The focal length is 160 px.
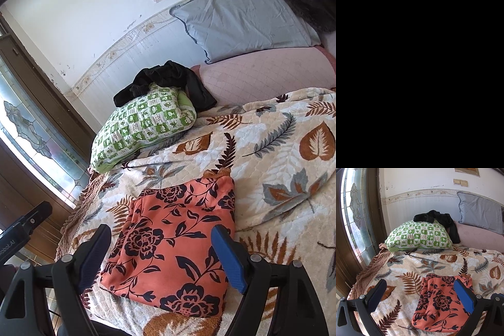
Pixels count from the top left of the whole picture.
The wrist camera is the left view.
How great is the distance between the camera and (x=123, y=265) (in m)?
0.242

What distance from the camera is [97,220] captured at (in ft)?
1.635

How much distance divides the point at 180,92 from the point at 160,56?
34.0 cm

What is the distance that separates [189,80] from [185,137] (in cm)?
26.0

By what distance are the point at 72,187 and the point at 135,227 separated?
35.95 inches

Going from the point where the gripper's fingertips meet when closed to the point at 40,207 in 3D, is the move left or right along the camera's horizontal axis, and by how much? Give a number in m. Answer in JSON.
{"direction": "left", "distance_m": 0.140}

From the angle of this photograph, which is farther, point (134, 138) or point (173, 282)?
point (134, 138)

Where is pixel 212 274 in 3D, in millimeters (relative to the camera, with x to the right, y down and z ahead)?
(65, 147, 181)

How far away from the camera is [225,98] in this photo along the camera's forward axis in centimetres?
55.5

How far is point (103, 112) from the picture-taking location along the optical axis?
1.159 metres

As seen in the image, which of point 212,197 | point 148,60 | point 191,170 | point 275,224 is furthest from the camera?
point 148,60

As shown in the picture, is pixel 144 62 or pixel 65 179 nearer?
pixel 144 62

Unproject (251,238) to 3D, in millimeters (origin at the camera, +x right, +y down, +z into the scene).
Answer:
(149, 118, 230)

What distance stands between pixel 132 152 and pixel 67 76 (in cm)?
98.9

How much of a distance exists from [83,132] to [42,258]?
0.995 metres

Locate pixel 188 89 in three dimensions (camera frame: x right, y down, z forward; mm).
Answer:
(90, -341, 624)

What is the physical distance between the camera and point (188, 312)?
0.467 feet

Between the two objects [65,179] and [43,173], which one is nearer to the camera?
[43,173]

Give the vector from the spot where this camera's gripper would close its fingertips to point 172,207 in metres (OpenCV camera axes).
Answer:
(0.015, 0.034, 0.196)

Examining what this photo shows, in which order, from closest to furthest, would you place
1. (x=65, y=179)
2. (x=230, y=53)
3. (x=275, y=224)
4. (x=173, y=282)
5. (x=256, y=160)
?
(x=173, y=282) → (x=275, y=224) → (x=256, y=160) → (x=230, y=53) → (x=65, y=179)

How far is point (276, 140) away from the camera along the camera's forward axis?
0.360 metres

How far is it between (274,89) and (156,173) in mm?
558

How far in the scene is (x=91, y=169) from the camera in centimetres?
80.6

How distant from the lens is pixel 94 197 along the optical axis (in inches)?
24.93

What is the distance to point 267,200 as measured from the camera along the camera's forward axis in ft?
0.878

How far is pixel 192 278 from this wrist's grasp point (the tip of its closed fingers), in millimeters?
127

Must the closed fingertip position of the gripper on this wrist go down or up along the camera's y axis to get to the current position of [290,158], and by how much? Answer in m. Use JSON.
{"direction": "up", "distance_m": 0.080}
